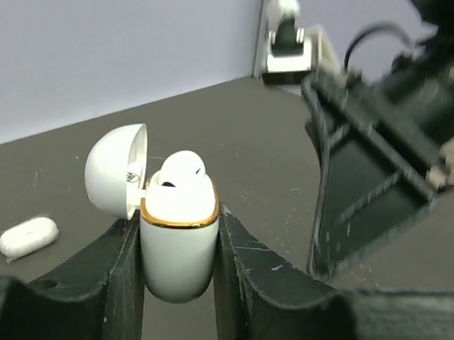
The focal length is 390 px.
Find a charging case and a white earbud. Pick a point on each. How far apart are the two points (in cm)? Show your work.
Charging case: at (177, 215), depth ≈ 11.0 cm
White earbud: at (184, 166), depth ≈ 12.0 cm
Offset in the image plane ≈ 1.4 cm
Depth offset = 12.0 − 11.0 = 1.0 cm
Total distance = √(offset in the image plane² + depth offset²) = √(1.4² + 1.0²) = 1.7 cm
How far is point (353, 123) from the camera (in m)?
0.222
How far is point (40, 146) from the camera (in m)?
0.668
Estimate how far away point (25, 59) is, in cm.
66.9
